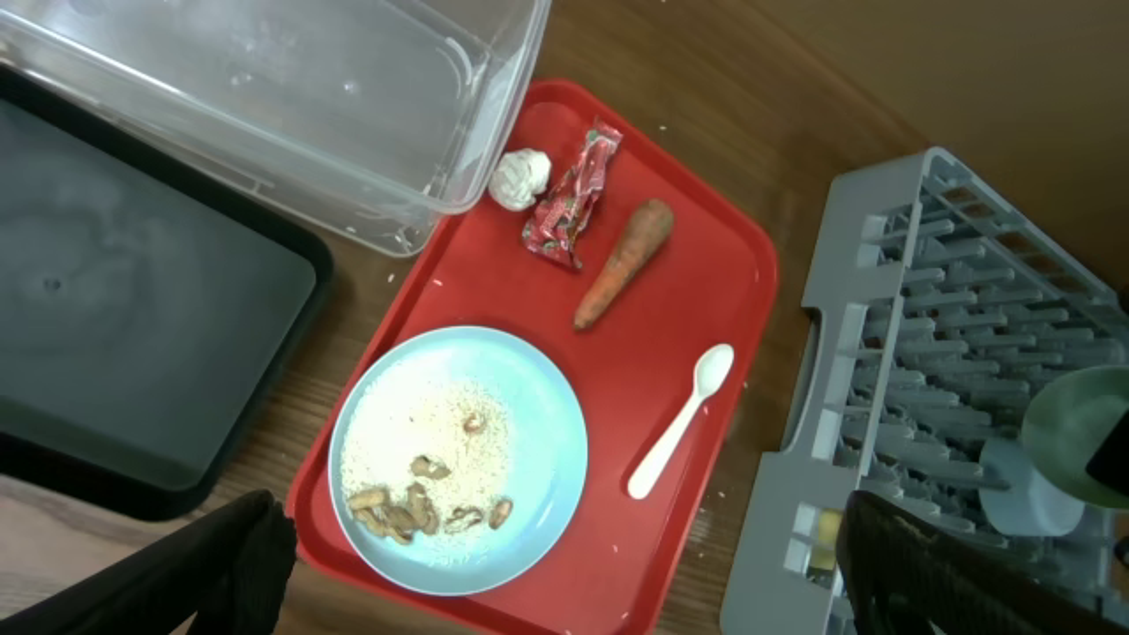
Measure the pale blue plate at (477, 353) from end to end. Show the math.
Physical size ≈ 18.4 cm
Endpoints: (457, 327), (457, 595)
Size in the image = 595 − 327 = 268 px
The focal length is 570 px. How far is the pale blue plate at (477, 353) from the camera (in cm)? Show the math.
Distance from the camera = focal length × physical size ÷ size in the image = 570 × 18.4 ÷ 268 = 39.1 cm
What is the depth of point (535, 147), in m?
0.466
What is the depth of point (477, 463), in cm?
41.3
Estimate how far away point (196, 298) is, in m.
0.358
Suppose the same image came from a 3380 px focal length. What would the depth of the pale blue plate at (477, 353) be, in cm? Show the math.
Distance from the camera = focal length × physical size ÷ size in the image = 3380 × 18.4 ÷ 268 = 232.1 cm
